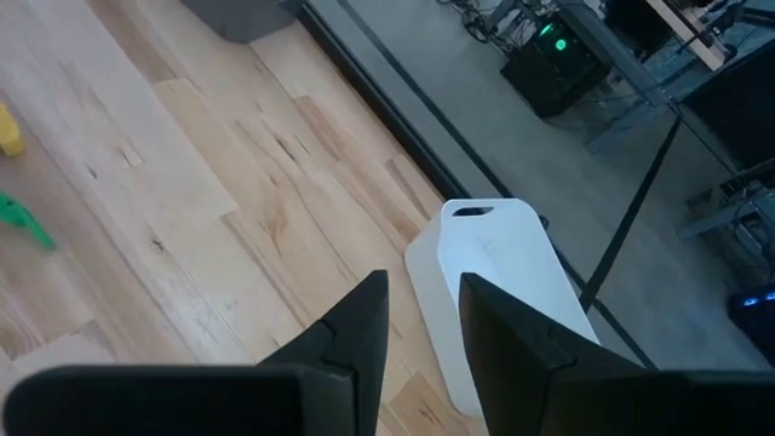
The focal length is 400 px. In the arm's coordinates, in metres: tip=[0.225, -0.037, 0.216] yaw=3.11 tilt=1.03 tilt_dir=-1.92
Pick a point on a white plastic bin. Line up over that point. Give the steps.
White plastic bin: pixel (482, 237)
Spot straight below the gripper: (248, 406)
Offset right in the image ~ 0.228 m
Offset up in the image ~ 0.197 m
Image right, in the arm's axes = (cos(yaw), sin(yaw)) = (cos(3.11), sin(3.11)) = (-1.000, 0.032)
Image up, in the arm's axes = (-sin(yaw), cos(yaw)) = (-0.032, -1.000)
Move = offset right * image right + offset up * image up = 0.228 * (-1.000, 0.032) + 0.197 * (-0.032, -1.000) = (-0.234, -0.190) m
New position = tip + move = (0.225, -0.037) + (-0.234, -0.190) = (-0.009, -0.227) m
Length of the move = sqrt((-0.234)**2 + (-0.190)**2) = 0.301 m
Lined up already (within 0.02 m)? 0.301 >= 0.02, so no
